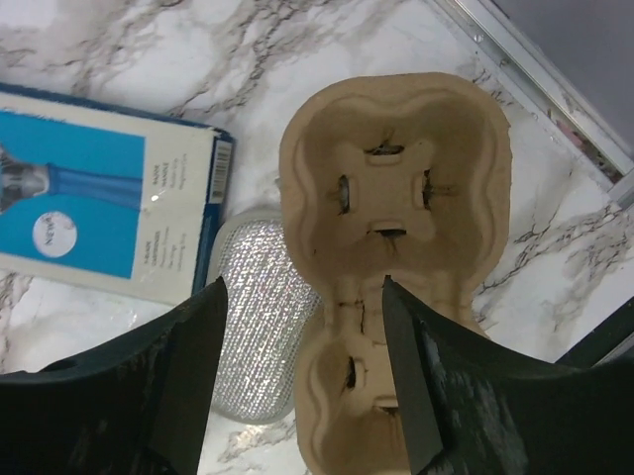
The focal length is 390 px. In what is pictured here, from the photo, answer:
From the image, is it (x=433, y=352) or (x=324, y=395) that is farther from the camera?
(x=324, y=395)

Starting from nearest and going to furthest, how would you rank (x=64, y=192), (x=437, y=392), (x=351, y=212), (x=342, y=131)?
1. (x=437, y=392)
2. (x=342, y=131)
3. (x=351, y=212)
4. (x=64, y=192)

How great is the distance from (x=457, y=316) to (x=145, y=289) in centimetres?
18.6

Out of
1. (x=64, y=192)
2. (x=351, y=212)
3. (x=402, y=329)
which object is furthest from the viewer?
(x=64, y=192)

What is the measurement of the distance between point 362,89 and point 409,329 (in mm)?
115

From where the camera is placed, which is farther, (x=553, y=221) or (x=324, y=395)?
(x=553, y=221)

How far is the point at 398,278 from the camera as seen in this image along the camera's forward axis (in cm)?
18.6

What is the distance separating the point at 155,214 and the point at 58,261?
0.07 metres

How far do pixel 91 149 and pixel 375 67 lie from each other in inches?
7.23

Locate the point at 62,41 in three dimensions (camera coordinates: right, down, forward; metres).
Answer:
(-0.171, -0.132, 0.255)

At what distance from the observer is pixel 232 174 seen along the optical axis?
262 millimetres

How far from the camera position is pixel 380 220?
22.1 centimetres

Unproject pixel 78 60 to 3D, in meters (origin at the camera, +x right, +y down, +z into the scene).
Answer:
(-0.161, -0.120, 0.257)

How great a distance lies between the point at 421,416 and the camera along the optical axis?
88mm

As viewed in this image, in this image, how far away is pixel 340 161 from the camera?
214 mm

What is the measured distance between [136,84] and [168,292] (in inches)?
5.51

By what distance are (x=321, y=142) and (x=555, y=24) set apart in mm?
186

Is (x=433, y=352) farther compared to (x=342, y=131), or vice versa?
(x=342, y=131)

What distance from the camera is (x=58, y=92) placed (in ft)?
0.85

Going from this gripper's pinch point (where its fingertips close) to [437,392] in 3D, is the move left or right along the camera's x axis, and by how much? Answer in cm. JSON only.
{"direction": "right", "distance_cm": 2.9}

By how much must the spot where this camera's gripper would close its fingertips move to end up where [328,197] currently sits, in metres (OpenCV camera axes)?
(0.011, -0.041, 0.049)

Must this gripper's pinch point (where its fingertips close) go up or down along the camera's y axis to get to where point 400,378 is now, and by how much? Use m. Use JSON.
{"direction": "down", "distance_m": 0.020}

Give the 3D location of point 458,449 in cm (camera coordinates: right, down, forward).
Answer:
(2.5, 3.7, 6.9)

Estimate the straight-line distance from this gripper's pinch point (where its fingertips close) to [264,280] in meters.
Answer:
0.11

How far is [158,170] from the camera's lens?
9.23 inches

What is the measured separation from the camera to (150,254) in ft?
0.80

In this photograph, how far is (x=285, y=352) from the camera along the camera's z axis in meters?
0.26
